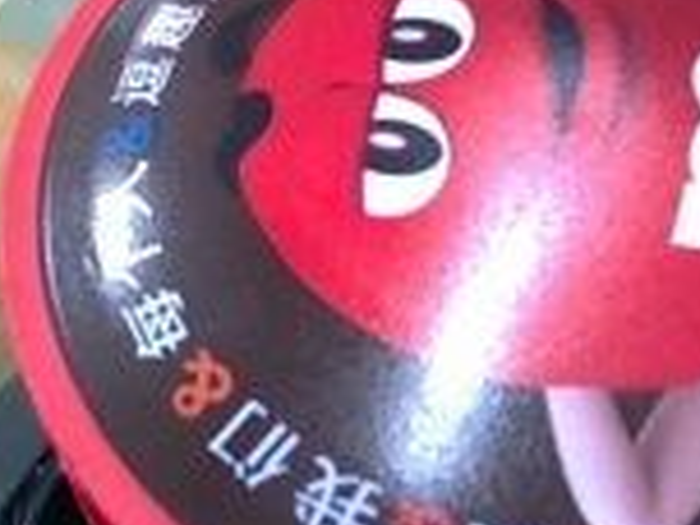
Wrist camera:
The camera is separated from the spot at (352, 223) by 6 centimeters.
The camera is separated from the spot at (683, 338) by 6 centimeters.
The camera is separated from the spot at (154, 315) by 6 centimeters.
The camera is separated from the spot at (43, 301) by 6 centimeters.
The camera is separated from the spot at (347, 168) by 7 centimeters.
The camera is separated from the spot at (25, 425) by 8 centimeters.
